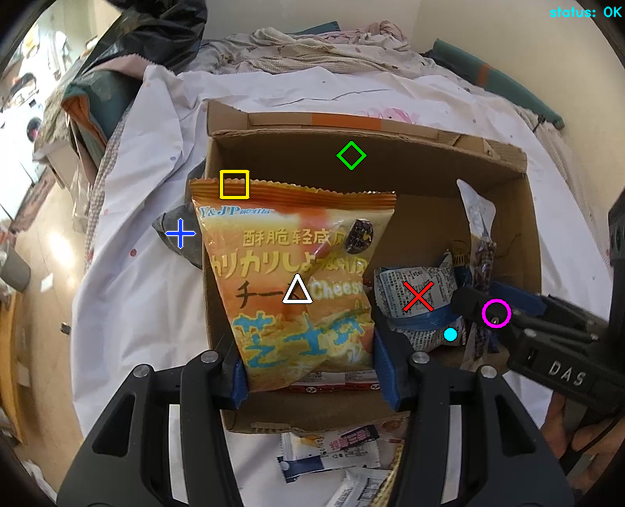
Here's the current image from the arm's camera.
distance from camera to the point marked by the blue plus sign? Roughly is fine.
226 mm
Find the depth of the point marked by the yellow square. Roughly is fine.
86 mm
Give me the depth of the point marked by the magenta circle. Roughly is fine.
106 mm
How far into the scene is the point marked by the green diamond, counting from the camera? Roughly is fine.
163 mm
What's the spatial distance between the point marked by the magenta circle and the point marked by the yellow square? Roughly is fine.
149 mm
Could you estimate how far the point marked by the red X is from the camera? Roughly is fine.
187 mm
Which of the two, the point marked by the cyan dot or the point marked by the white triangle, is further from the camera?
the point marked by the cyan dot
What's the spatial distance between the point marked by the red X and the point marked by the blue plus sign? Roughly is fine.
238 mm
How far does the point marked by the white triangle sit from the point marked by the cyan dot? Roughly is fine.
174 mm
